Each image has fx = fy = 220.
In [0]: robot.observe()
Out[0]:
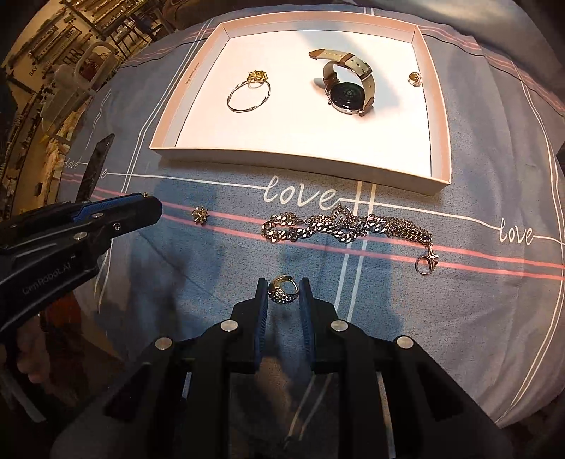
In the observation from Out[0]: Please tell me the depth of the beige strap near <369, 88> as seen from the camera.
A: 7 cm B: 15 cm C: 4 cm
B
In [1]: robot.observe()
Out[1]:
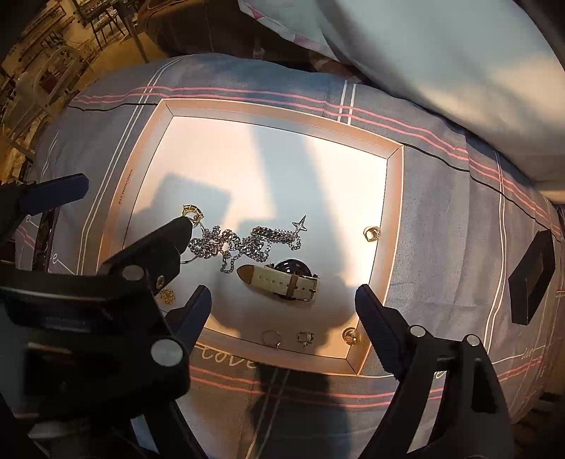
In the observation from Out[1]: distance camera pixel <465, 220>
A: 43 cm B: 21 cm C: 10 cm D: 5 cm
B
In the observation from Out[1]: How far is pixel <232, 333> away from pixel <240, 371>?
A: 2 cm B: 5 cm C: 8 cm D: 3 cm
B
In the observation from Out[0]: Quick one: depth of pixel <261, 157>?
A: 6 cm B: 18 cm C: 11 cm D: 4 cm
B
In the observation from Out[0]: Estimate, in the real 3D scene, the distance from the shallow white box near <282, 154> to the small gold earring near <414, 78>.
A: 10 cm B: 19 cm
B
